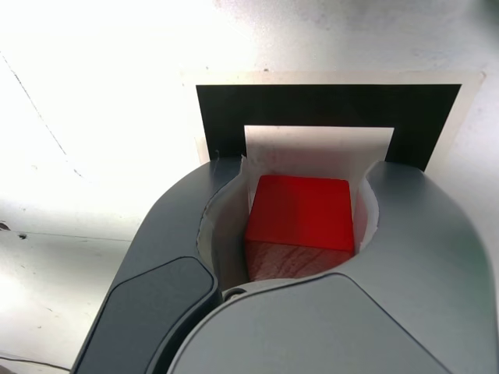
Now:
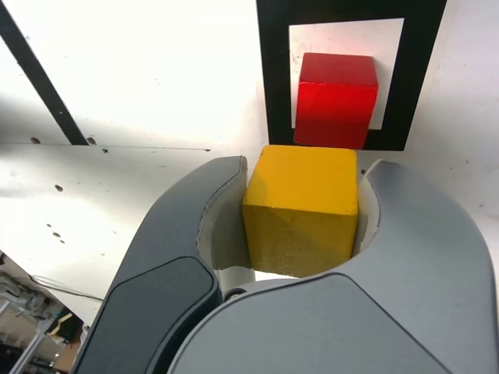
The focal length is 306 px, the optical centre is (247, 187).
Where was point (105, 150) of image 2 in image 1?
[23, 236]
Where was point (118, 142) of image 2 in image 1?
[37, 230]
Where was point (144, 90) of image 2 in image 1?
[60, 182]
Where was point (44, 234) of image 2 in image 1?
out of view
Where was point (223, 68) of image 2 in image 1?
[156, 165]
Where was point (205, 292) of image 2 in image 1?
on the gripper
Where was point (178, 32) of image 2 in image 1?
[92, 124]
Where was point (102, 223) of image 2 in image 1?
[33, 301]
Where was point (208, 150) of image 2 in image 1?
hidden
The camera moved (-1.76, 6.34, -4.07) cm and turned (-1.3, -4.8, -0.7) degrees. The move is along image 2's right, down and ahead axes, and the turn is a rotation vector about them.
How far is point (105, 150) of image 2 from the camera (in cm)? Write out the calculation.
Match in image 1: (23, 236)
Lens distortion: small
Without the rotation = (23, 236) rotated by (1.3, 4.8, 0.7) degrees = (60, 224)
Disparity in y = 224 - 150 = 74 px
Pixels from centre = 224 - 187 = 37 px
Depth = (focal length * move down - pixels from centre * move ahead) / disparity = (306 * 6.34 - 37 * (-4.07)) / 74 = (1940.04 - (-150.59)) / 74 = 2090.63 / 74 = 28.3 cm
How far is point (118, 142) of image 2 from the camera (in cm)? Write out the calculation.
Match in image 1: (37, 230)
Lens distortion: small
Without the rotation = (37, 230) rotated by (1.3, 4.8, 0.7) degrees = (73, 219)
Disparity in y = 219 - 142 = 77 px
Pixels from centre = 219 - 187 = 32 px
Depth = (focal length * move down - pixels from centre * move ahead) / disparity = (306 * 6.34 - 32 * (-4.07)) / 77 = (1940.04 - (-130.24)) / 77 = 2070.28 / 77 = 26.9 cm
